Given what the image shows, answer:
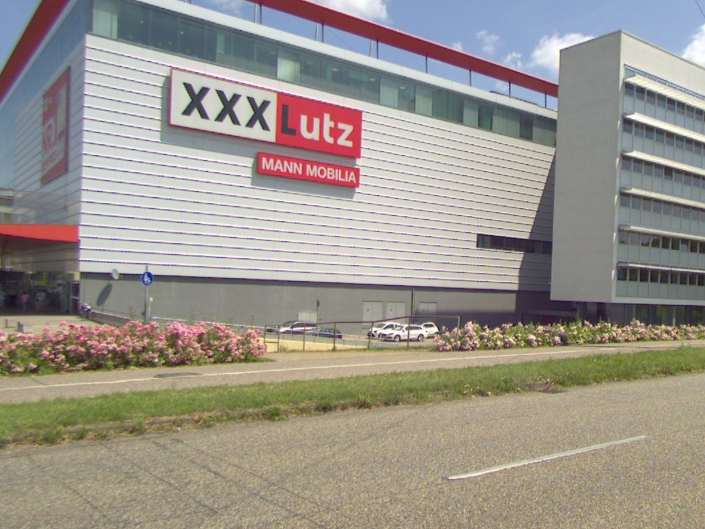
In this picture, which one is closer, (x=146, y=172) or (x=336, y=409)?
(x=336, y=409)

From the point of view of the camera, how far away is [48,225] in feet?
172

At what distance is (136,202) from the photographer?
55.6 m

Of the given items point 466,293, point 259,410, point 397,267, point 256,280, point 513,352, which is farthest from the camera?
point 466,293

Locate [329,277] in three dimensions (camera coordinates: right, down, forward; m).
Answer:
(-1.97, 1.17, 64.71)

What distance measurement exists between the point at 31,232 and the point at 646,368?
48237 mm

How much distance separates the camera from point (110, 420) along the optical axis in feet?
25.2

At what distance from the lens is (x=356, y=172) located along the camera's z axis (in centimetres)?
6589

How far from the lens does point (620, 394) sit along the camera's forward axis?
1035cm

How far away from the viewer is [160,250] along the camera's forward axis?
5653 centimetres

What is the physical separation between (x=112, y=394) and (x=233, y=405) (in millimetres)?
1602

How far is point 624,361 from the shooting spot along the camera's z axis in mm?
13453

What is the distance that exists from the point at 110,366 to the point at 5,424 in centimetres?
533

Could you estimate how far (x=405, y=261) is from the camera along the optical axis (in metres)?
69.4

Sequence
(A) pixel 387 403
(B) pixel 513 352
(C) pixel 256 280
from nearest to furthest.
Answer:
(A) pixel 387 403 → (B) pixel 513 352 → (C) pixel 256 280

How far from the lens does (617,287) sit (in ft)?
202

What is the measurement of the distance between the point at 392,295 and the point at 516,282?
58.0 feet

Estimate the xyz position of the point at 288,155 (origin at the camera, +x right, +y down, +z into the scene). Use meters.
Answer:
(-5.52, -9.29, 62.30)

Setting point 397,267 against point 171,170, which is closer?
point 171,170

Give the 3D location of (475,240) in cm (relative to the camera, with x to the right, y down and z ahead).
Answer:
(1368, -251, 7460)

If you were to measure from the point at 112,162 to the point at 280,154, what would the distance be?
13.9m

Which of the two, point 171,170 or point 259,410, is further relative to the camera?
point 171,170

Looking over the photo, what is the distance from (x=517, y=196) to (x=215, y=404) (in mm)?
73401
